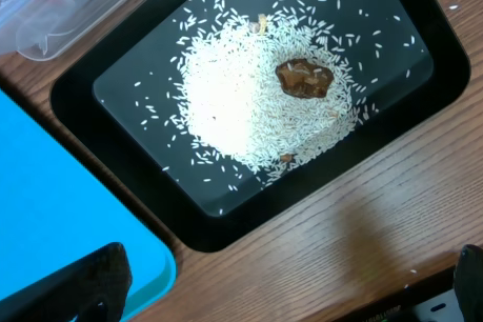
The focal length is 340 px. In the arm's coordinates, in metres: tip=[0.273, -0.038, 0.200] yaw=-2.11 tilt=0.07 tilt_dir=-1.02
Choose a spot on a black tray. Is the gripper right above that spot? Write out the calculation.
Black tray: pixel (210, 216)
Going straight down, the gripper lands at: (284, 91)
Error right in the image ≈ -0.072 m
Error up in the image ≈ -0.123 m
Image right, in the arm's axes = (cos(yaw), sin(yaw)) = (cos(-2.11), sin(-2.11)) = (-0.513, -0.858)
Image up, in the arm's axes = (-sin(yaw), cos(yaw)) = (0.858, -0.513)
Move = error right × image right + error up × image up = -0.072 × (-0.513, -0.858) + (-0.123) × (0.858, -0.513) = (-0.069, 0.125) m
Goal = tip + move = (0.273, -0.038) + (-0.069, 0.125) = (0.204, 0.087) m
Length of the move = √((-0.069)² + 0.125²) = 0.143 m
Lined up (within 0.02 m)? 0.143 ≥ 0.02, so no
